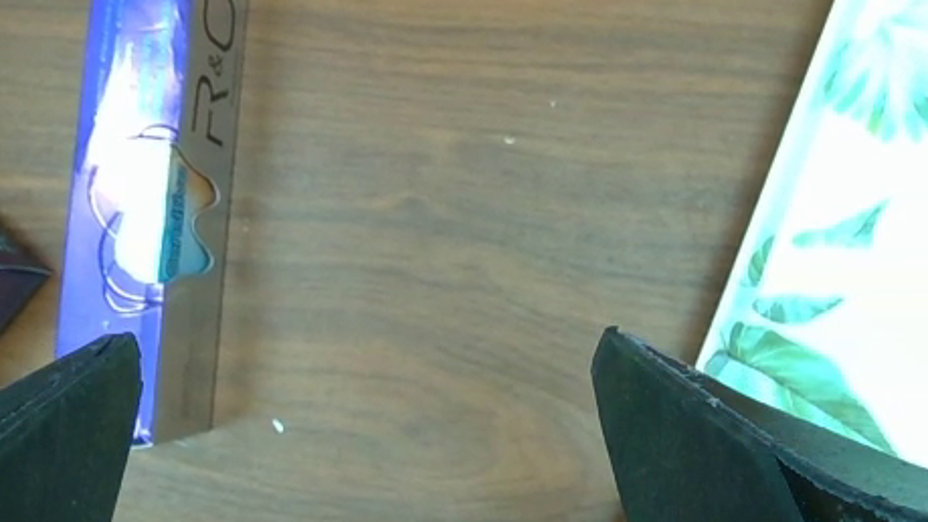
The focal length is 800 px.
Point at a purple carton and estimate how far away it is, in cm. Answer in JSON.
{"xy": [168, 3], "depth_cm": 28.2}
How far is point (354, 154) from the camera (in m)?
0.31
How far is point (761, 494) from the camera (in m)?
0.09
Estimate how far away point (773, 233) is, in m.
0.27
